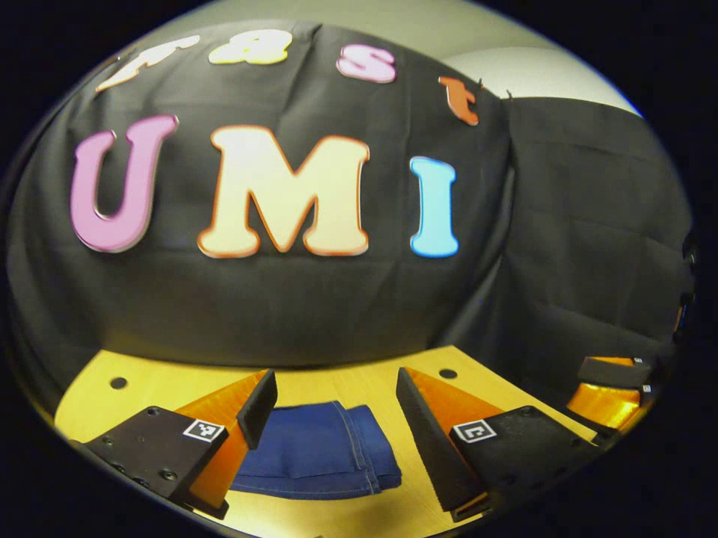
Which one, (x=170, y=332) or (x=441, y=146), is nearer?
(x=170, y=332)

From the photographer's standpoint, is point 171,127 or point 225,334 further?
point 225,334

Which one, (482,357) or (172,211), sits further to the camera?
(482,357)

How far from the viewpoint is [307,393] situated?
0.45 m

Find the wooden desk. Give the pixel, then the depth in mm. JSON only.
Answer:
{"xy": [326, 384], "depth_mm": 493}

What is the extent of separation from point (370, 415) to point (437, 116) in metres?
0.83

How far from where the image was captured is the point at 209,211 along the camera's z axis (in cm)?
35.0

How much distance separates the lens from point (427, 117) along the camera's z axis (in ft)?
1.63

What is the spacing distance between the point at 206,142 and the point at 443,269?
2.063 feet

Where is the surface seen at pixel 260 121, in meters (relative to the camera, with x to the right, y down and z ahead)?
(-0.184, -0.329, 0.353)

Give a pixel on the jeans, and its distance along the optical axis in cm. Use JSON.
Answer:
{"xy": [315, 448], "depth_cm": 28.4}

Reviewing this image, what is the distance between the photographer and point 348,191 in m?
0.45

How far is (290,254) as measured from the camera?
432 millimetres

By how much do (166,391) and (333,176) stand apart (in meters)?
0.64

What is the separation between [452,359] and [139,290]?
0.81 m

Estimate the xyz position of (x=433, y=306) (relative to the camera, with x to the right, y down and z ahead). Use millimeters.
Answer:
(203, 115, 619)

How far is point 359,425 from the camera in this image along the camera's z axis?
353 mm

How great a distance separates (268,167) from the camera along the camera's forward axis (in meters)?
0.38

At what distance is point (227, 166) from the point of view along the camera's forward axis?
1.126 feet
